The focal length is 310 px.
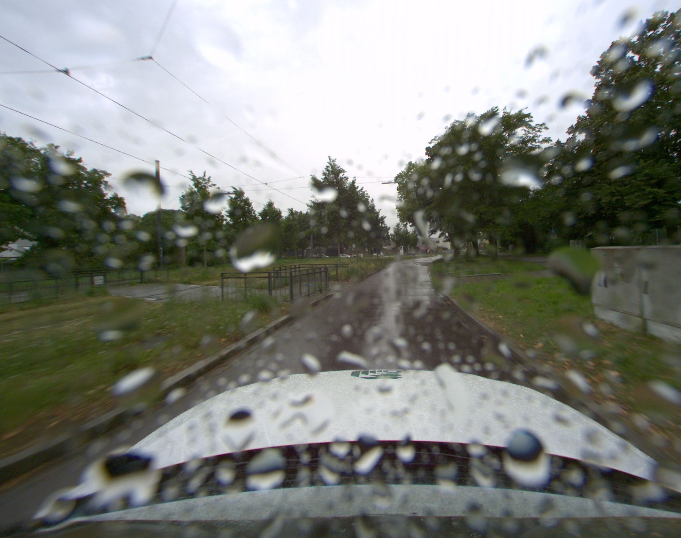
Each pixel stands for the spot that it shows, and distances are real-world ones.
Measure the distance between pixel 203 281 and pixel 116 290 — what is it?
4.38 meters

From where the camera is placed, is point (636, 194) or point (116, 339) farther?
point (636, 194)

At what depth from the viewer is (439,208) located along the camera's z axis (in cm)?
2320

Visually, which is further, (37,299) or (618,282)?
(37,299)

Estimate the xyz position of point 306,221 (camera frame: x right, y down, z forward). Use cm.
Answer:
(-802, -1178, 7750)

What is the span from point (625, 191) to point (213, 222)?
25.5 meters

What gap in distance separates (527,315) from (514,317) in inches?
10.1

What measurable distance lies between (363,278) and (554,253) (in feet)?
83.5

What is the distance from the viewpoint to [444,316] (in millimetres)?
7279

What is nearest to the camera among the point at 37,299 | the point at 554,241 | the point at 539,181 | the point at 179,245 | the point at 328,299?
the point at 328,299

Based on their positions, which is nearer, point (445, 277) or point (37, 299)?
point (37, 299)

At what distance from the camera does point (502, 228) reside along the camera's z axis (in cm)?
2047

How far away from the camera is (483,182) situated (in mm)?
20657

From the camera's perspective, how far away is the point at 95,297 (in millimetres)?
13210

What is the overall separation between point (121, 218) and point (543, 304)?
3417 centimetres

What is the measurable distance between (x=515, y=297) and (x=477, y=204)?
56.2ft

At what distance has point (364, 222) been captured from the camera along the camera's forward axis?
26.5m

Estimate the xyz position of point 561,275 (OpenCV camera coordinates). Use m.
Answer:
(8.65, 0.24, 11.25)

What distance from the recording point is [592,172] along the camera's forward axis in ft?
58.6

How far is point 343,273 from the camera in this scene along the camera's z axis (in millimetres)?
16954

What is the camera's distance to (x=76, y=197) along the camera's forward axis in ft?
81.3

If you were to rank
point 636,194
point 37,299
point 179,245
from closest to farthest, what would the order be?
point 37,299 < point 636,194 < point 179,245

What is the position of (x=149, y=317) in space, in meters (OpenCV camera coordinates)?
(-3.72, 0.93, 6.62)
